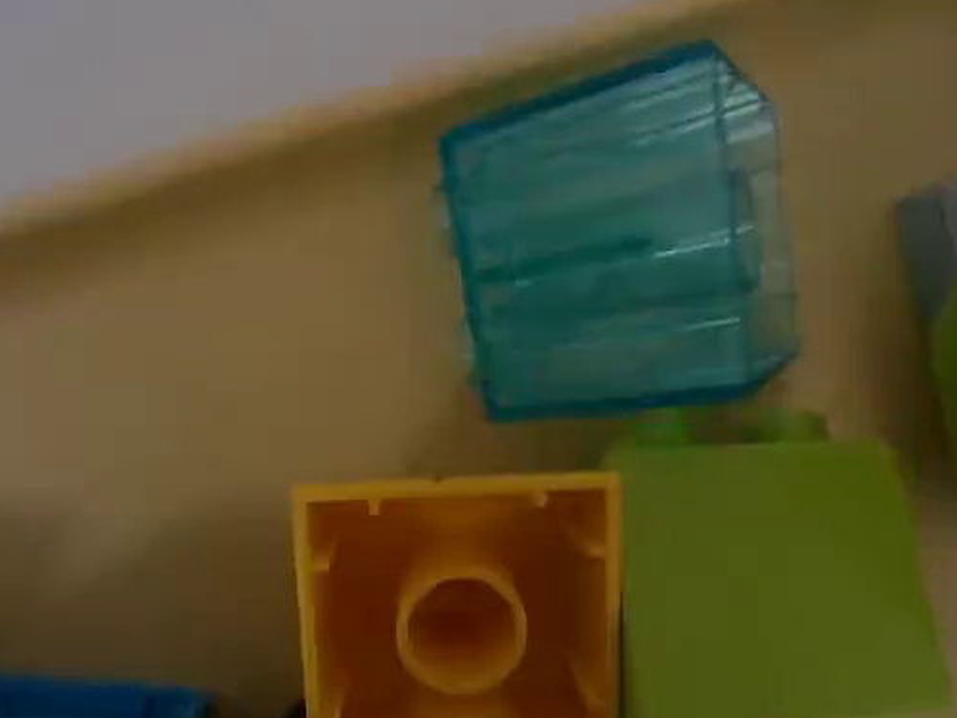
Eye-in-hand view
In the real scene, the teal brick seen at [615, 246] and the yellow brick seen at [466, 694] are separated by five centimetres, point to point.
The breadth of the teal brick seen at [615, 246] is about four centimetres.
